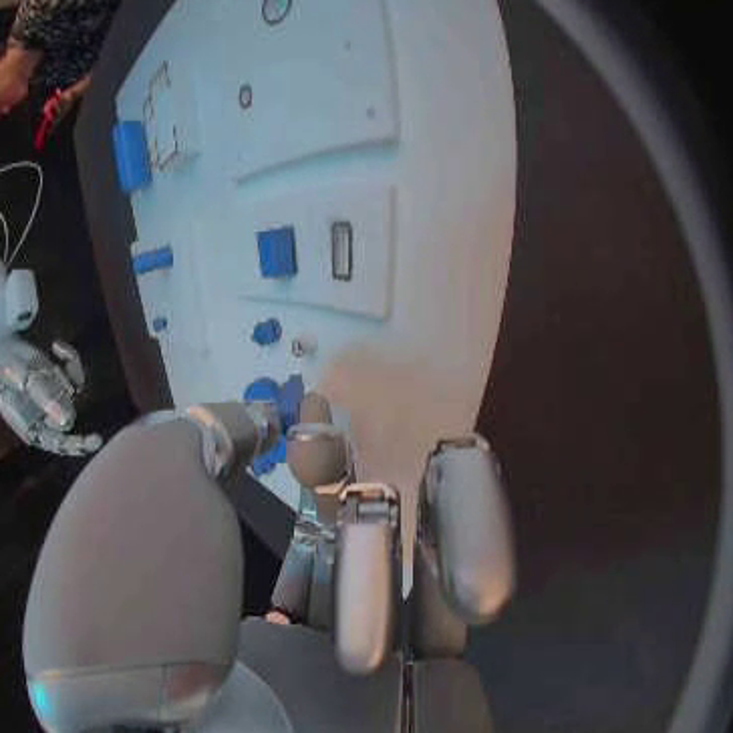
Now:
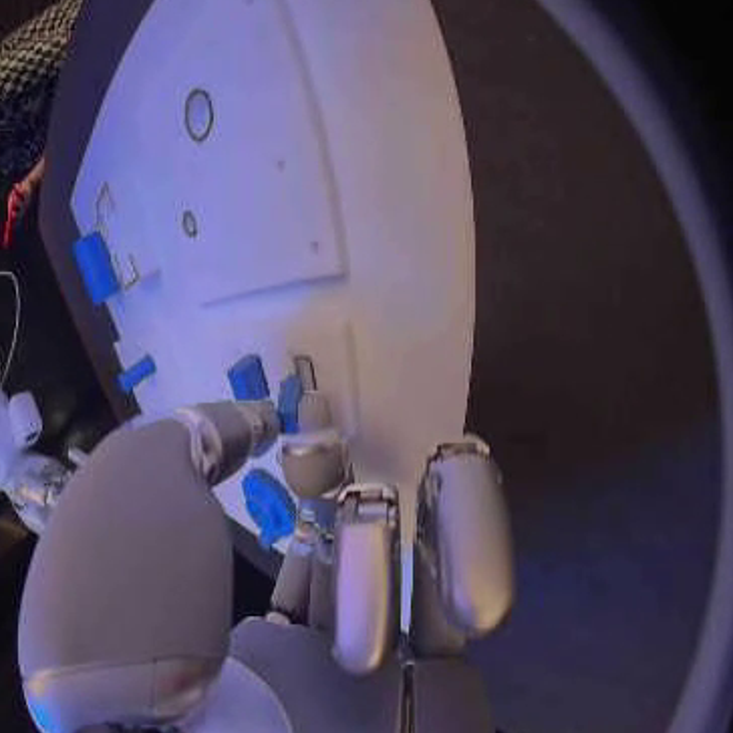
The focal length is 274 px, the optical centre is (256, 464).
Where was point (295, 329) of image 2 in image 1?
[335, 198]
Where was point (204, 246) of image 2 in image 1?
[255, 117]
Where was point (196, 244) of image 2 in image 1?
[247, 116]
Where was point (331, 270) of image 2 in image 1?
[383, 134]
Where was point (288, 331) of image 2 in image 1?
[328, 200]
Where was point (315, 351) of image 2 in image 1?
[355, 219]
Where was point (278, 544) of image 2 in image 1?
[268, 480]
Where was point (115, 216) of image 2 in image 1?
[168, 92]
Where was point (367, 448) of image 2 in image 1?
[395, 338]
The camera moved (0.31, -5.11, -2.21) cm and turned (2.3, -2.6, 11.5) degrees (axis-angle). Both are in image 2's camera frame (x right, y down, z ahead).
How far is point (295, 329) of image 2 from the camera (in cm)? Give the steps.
Same point in image 1: (335, 198)
Lens distortion: too large to triangulate
Depth ≈ 13.1 cm
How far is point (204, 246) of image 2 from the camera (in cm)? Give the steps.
Same point in image 1: (255, 117)
Lens distortion: too large to triangulate
Depth ≈ 13.7 cm
